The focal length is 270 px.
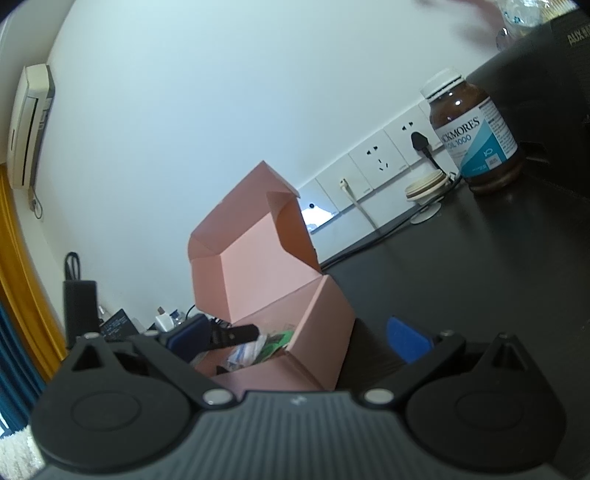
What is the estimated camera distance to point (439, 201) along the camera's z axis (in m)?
0.405

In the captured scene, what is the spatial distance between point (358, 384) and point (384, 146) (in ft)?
1.424

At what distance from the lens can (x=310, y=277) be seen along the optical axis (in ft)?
0.969

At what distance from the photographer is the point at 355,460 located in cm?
3.7

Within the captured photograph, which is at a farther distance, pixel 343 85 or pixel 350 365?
pixel 343 85

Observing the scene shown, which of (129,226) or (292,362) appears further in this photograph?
(129,226)

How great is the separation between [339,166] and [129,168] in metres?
0.671

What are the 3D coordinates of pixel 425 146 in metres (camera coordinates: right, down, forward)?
(0.238, -0.194, 0.438)

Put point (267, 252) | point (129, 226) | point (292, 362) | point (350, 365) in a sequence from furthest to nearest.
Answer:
point (129, 226) > point (267, 252) > point (350, 365) > point (292, 362)

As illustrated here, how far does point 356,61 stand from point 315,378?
53.5cm

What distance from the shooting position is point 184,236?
74.7 cm

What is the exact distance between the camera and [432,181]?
410 millimetres

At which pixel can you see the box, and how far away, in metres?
[325, 310], 0.243 metres

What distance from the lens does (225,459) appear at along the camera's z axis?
0.037 m

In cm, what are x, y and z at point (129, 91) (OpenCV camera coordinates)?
(-52.2, -50.4, 62.7)

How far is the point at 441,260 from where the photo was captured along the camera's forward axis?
10.34 inches

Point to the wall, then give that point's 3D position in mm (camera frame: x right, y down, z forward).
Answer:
[368,80], at (140, -330, 438)

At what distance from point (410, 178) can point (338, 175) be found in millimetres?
144

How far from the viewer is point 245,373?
21.2cm
